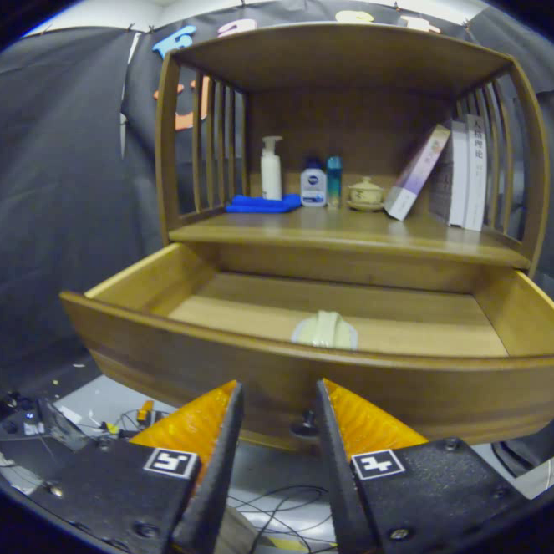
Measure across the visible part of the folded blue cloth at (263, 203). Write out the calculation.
Physical size ~ 16.4 cm
Edge pixels: (227, 204), (301, 203)
Apparent size = sqrt((301 - 227)**2 + (204 - 203)**2) = 74 px
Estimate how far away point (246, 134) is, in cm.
59.5
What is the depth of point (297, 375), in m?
0.145
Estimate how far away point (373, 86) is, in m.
0.442
